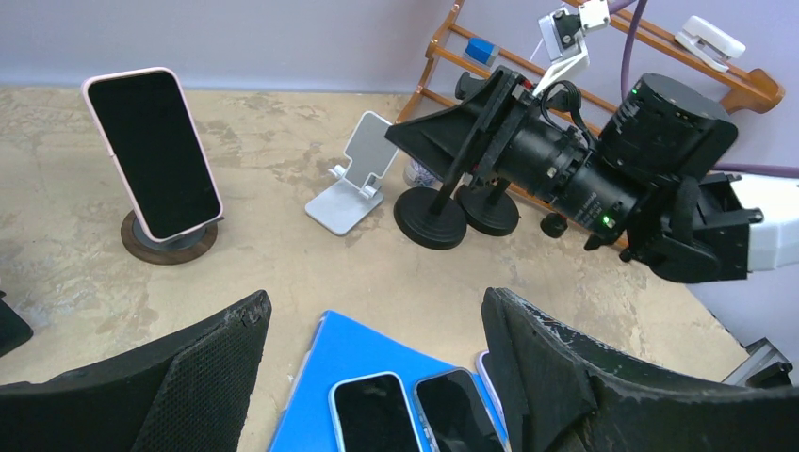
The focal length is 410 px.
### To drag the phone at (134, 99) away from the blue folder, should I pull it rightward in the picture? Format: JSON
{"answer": "no"}

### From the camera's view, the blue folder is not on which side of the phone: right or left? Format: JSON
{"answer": "left"}

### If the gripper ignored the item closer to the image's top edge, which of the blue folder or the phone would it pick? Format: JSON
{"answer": "the blue folder"}

